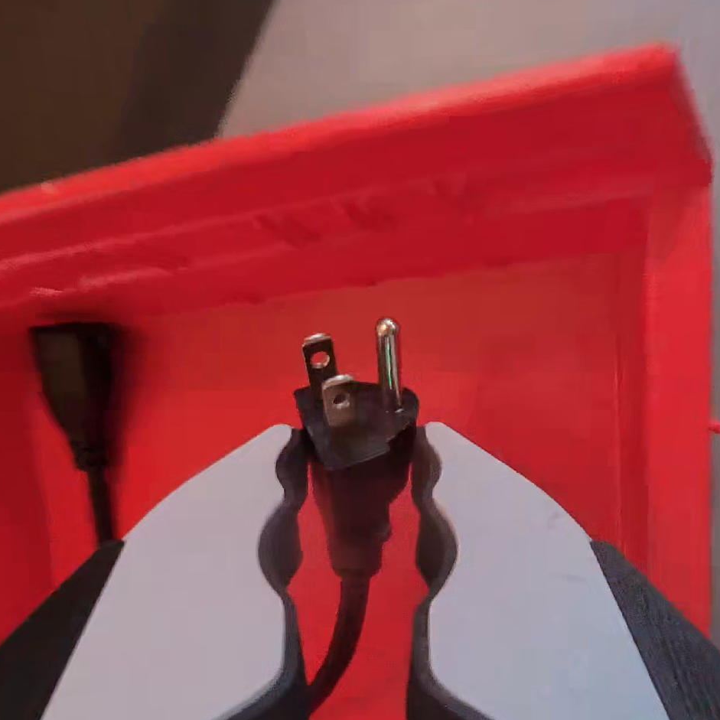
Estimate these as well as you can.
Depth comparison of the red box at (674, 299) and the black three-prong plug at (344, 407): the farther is the red box.
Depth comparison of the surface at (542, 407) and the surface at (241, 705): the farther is the surface at (542, 407).
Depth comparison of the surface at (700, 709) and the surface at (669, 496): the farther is the surface at (669, 496).
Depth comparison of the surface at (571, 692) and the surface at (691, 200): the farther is the surface at (691, 200).
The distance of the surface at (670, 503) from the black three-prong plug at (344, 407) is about 9.3 cm.
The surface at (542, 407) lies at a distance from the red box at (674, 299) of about 6.6 cm.
